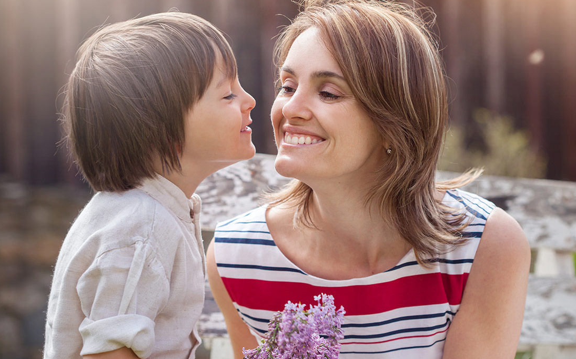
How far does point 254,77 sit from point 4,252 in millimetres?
1912

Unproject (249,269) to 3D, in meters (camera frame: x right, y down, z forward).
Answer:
(-0.11, 0.27, 1.83)

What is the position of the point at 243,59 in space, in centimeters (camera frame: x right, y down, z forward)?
(-28, -78, 401)

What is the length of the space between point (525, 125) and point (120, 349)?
4.49 meters

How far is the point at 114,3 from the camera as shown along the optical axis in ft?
13.1

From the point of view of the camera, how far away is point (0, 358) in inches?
149

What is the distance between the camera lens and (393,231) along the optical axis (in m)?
1.78

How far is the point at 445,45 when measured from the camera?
4752 millimetres

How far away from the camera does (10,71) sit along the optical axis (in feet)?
13.0

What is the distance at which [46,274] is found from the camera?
3921mm

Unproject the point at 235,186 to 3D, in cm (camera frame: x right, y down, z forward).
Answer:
(-19, 3, 227)

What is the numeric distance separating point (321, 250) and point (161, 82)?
685 millimetres

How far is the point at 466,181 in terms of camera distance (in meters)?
1.99

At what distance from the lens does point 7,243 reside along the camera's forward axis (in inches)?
152

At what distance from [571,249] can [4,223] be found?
326cm

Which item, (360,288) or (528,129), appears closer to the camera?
(360,288)

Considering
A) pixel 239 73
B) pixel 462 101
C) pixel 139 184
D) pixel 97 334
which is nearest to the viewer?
pixel 97 334

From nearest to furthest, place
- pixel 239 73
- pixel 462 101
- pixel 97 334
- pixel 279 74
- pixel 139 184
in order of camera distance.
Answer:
pixel 97 334, pixel 139 184, pixel 279 74, pixel 239 73, pixel 462 101

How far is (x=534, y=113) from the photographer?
5047 millimetres

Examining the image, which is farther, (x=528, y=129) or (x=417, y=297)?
(x=528, y=129)

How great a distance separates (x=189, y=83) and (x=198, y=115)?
0.27 feet

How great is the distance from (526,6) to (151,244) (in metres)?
4.54

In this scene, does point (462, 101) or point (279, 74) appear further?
point (462, 101)
